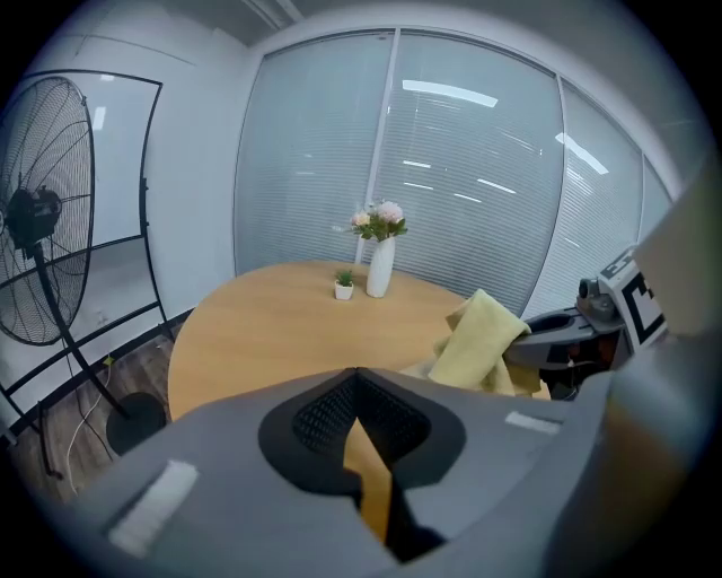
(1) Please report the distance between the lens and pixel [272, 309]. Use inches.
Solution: 15.3in.
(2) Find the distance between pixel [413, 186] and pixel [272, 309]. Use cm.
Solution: 86.9cm.
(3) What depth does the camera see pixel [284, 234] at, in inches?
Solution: 42.0in.
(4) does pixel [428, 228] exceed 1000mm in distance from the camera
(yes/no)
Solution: No.
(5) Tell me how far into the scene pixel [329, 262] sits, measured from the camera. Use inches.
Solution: 33.9in.
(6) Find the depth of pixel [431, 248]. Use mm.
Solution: 874mm.
